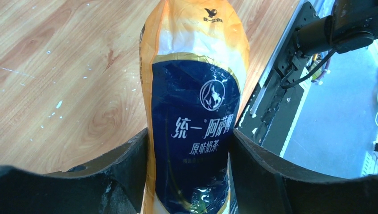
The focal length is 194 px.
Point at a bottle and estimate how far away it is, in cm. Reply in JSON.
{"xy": [191, 89], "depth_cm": 9.7}
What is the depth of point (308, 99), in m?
0.42
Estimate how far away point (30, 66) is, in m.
0.19
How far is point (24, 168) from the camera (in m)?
0.18
